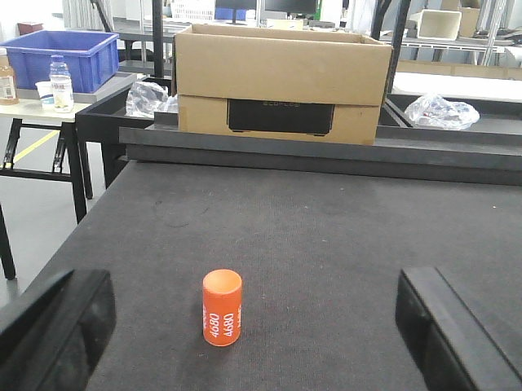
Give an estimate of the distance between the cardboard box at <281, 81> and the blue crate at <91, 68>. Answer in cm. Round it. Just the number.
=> 87
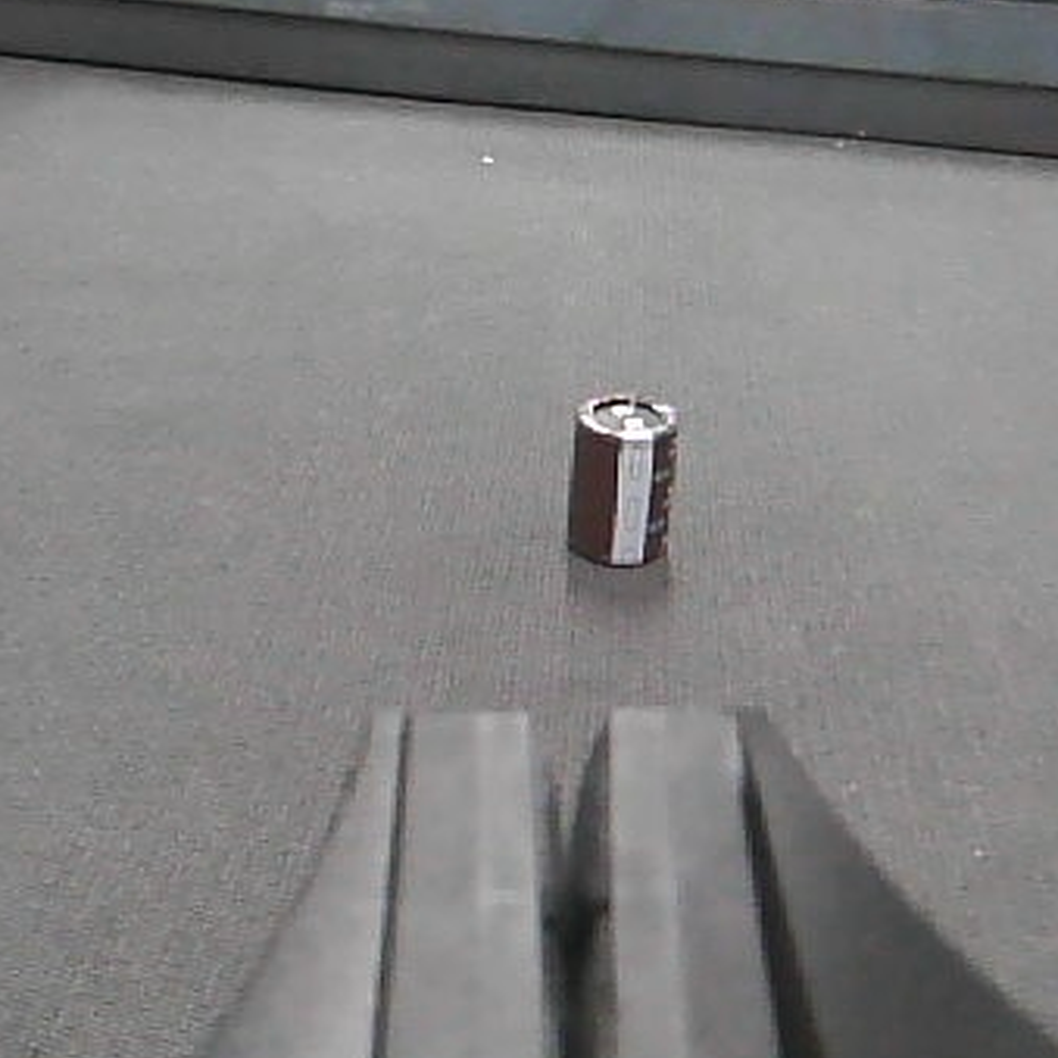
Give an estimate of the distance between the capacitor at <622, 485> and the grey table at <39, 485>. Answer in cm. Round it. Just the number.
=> 18
